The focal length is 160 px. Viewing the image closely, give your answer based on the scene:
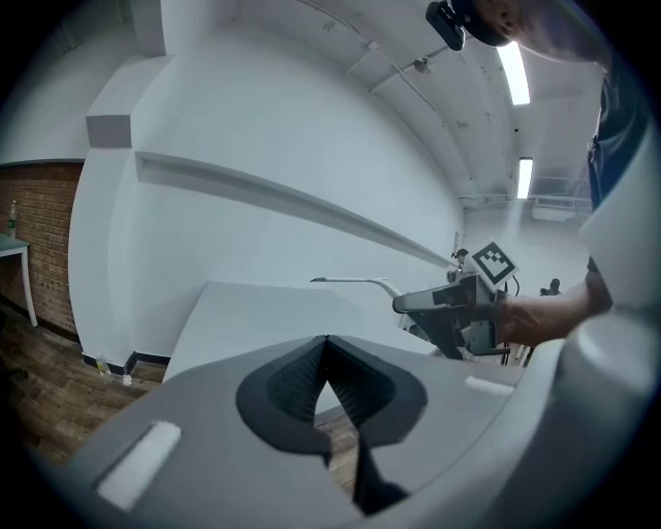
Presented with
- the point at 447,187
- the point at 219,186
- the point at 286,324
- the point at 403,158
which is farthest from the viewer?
the point at 447,187

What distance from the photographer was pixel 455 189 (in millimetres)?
2884

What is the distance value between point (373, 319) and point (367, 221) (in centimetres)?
96.6

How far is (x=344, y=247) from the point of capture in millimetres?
1483

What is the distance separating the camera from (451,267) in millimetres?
3412

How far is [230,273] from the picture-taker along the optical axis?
999mm

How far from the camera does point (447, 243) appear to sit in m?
2.894

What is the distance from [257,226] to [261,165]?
418 mm

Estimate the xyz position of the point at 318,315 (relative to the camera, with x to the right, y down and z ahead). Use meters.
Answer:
(-0.047, 0.287, 0.817)

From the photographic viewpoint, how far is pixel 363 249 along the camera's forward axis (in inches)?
63.69

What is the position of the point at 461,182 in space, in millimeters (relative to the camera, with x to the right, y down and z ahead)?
(2928, -1762, 2573)

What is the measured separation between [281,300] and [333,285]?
65.4 cm

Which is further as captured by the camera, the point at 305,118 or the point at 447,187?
the point at 447,187

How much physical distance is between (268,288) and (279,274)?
0.156m

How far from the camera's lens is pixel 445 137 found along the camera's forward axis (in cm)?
168.3

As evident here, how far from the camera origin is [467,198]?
3.038 metres

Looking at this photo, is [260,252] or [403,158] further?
[403,158]

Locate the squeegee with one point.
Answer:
(351, 281)
